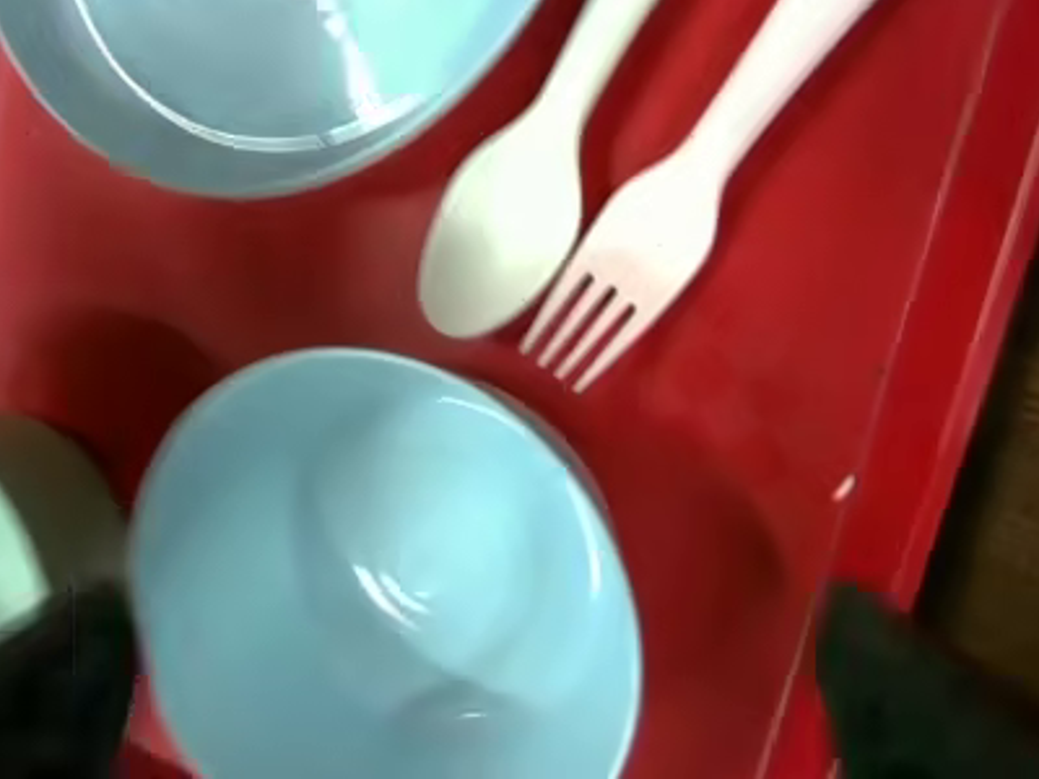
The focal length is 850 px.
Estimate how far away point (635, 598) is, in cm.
20.4
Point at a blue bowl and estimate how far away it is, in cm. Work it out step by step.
Location: (393, 572)
Edges: (131, 563), (622, 563)
Span in the image = 622 - 131 = 491 px
Real span ~ 11.9 cm
Depth = focal length * real span / span in the image = 850 * 11.9 / 491 = 20.6 cm
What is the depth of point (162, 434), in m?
0.250
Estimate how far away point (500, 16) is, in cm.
19.8
